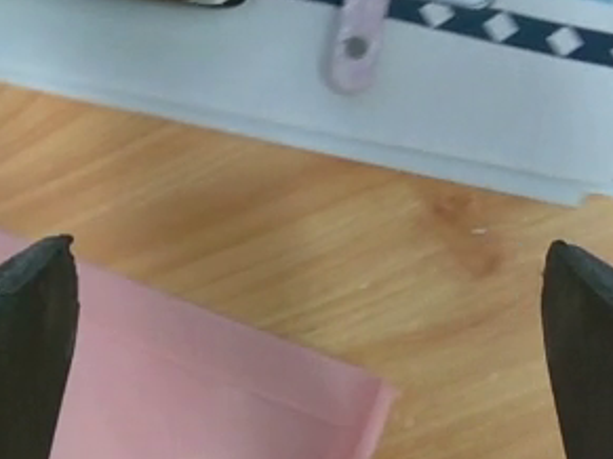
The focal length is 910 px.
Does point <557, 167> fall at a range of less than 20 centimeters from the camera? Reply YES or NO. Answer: NO
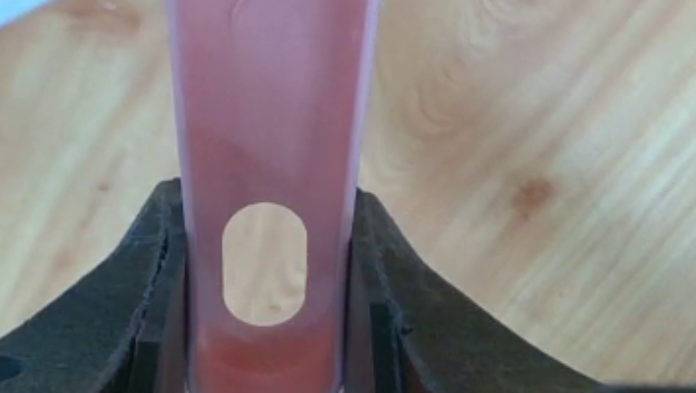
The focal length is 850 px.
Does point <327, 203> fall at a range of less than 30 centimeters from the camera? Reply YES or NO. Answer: YES
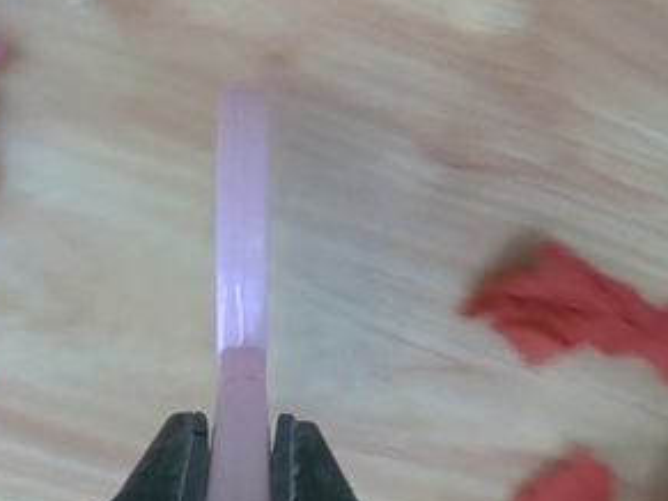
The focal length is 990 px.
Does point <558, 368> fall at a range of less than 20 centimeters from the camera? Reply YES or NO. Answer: NO
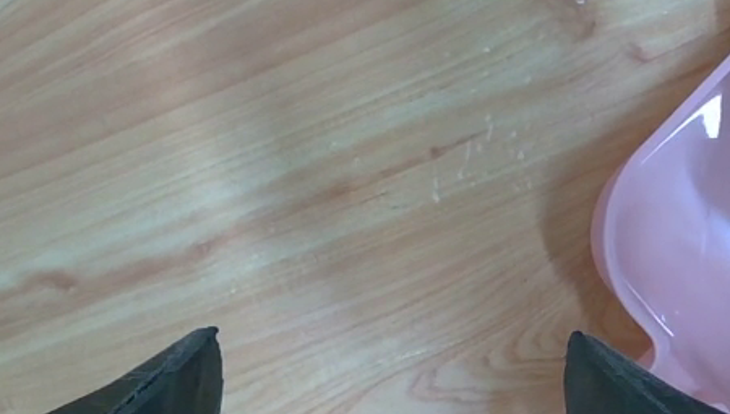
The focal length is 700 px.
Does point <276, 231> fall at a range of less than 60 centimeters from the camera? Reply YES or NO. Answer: YES
